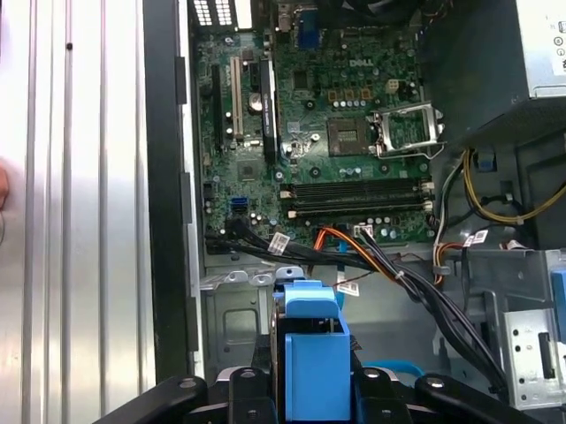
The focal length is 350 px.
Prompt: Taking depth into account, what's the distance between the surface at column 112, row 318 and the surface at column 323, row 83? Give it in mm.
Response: Around 349 millimeters.

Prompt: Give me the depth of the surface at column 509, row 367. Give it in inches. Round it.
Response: I'd estimate 9 inches.

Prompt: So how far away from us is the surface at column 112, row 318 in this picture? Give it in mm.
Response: Estimated at 381 millimeters.

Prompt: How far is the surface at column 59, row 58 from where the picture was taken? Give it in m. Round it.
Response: It's about 0.41 meters away.

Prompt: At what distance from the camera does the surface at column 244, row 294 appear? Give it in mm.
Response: Looks like 384 millimeters.

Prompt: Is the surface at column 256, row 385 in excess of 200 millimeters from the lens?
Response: Nope.

